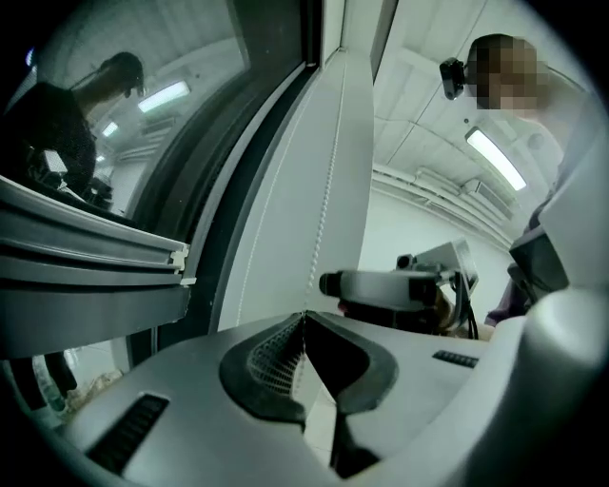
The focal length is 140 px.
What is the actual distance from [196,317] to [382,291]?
11.54 inches

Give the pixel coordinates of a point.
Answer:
[304,315]

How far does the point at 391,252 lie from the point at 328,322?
7.133 ft

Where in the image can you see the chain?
(324,210)

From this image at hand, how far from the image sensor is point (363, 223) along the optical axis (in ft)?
0.89

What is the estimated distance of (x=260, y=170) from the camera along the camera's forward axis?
0.892 feet

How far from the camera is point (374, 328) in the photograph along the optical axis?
7.1 cm

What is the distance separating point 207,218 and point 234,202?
0.06m

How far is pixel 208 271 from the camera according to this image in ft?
0.73

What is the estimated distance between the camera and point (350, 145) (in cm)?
30.9

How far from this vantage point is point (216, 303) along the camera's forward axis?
222mm

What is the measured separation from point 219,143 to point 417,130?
2123 millimetres

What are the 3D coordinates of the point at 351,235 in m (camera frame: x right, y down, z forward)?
(0.091, -0.016, 0.269)

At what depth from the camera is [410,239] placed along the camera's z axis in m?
1.89

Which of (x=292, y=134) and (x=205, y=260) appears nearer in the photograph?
(x=205, y=260)

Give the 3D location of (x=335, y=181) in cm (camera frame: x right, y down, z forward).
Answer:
(6.6, -13.4, 28.9)

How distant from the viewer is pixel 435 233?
188.4 centimetres

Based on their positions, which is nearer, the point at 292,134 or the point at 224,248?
the point at 224,248
